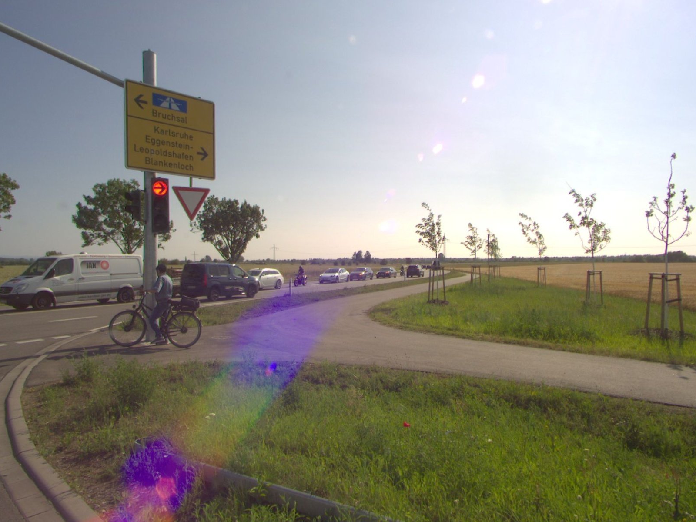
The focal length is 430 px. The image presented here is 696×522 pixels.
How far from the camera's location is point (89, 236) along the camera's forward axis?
3572 centimetres

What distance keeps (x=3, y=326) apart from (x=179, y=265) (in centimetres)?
850

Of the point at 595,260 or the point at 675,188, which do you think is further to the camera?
the point at 595,260

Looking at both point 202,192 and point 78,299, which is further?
point 78,299

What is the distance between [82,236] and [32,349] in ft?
110

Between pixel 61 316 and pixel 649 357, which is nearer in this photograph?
pixel 649 357

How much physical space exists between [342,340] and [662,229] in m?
10.1

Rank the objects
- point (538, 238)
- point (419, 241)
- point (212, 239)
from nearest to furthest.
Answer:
point (419, 241)
point (538, 238)
point (212, 239)

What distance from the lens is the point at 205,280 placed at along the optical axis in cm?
1945

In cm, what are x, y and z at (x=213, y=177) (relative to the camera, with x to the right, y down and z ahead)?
(-315, -188, 990)

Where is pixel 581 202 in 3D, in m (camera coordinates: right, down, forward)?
(11.94, -2.88, 22.63)

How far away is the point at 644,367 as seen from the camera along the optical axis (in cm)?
840

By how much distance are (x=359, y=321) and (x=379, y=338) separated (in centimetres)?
363

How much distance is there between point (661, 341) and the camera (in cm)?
1135

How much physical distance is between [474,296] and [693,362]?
17239mm

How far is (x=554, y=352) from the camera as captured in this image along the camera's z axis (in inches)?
378

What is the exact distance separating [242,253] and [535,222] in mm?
32493

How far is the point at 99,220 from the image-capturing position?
37796 mm

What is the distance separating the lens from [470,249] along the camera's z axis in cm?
3367

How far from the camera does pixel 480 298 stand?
25.4 meters

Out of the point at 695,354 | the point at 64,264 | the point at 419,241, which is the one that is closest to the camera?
the point at 695,354

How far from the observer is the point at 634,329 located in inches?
557

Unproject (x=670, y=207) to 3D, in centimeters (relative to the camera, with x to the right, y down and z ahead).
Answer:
(918, -146, 1269)
